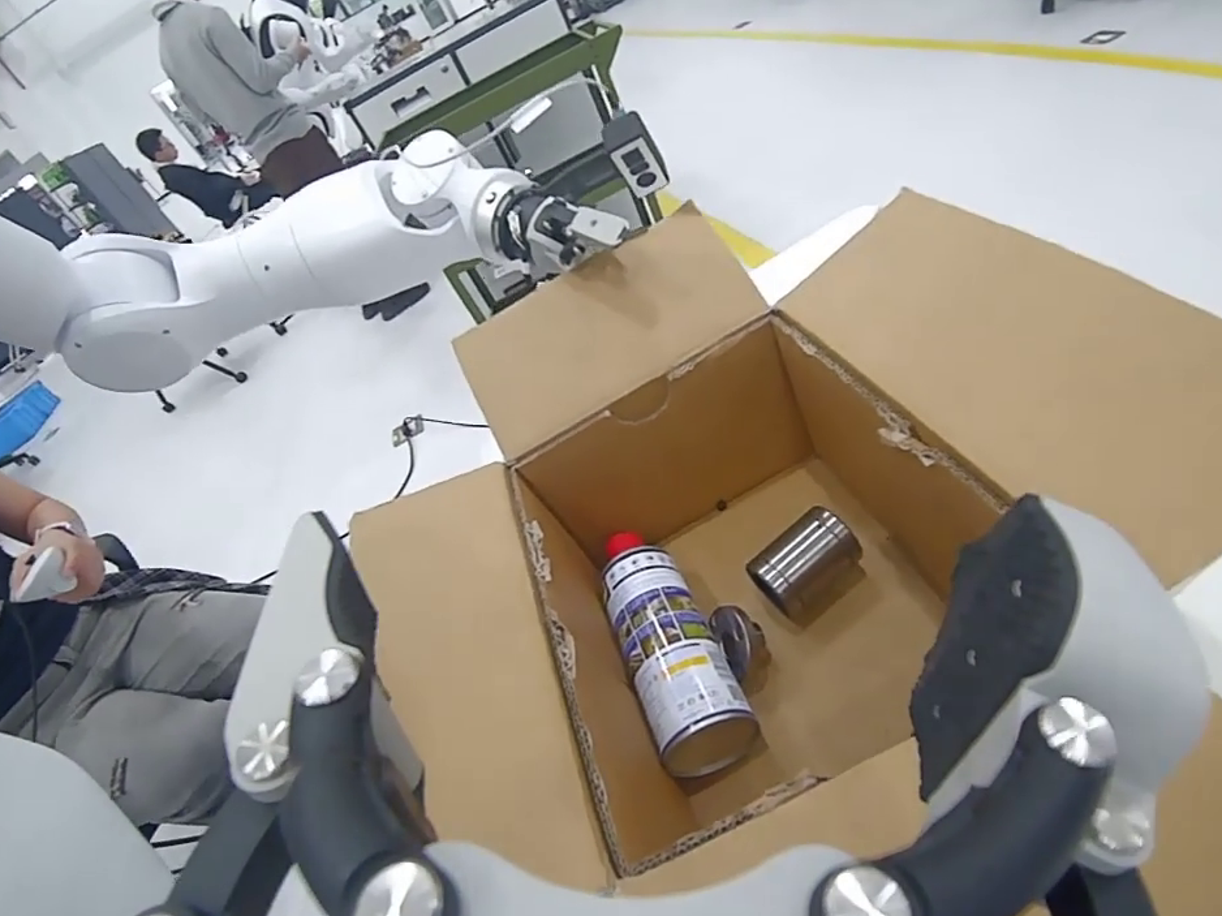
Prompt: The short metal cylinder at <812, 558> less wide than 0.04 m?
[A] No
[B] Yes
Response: [A]

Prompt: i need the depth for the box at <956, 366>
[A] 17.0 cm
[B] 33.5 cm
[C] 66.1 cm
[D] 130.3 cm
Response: [B]

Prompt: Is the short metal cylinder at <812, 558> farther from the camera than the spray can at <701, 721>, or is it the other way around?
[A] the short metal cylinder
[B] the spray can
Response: [A]

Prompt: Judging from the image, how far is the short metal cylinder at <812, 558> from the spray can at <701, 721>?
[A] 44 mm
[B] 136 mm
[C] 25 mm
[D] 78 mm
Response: [B]

